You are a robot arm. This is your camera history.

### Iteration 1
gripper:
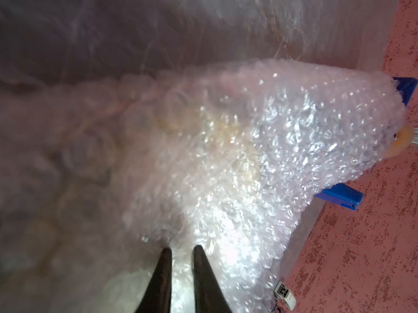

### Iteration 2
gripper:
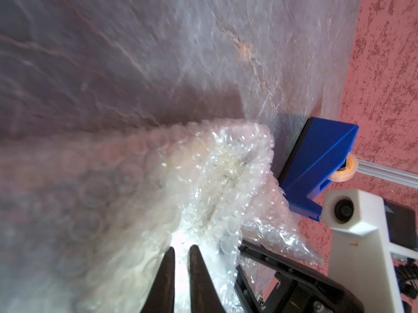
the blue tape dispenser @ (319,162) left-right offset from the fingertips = right: 209 millimeters
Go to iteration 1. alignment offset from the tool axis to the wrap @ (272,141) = right: 54 millimeters, then up: 47 millimeters
